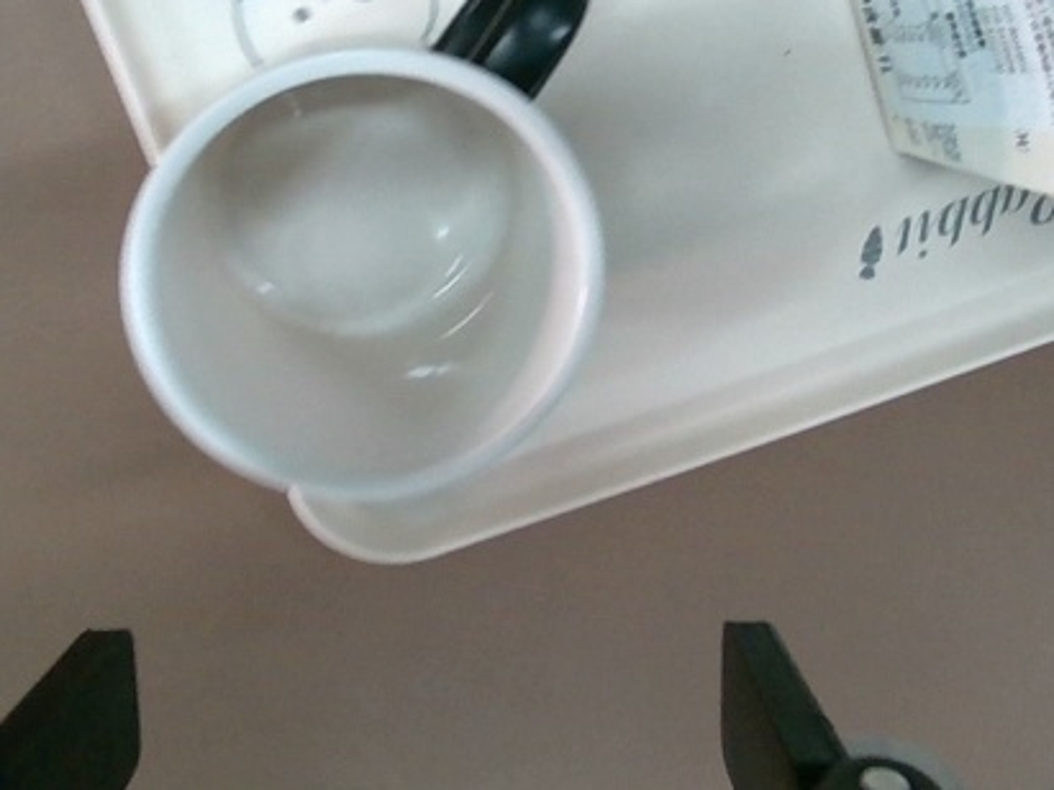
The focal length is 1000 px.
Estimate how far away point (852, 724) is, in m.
0.373
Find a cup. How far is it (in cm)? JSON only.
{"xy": [362, 275], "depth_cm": 28.8}
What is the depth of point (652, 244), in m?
0.301
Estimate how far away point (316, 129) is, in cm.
27.2
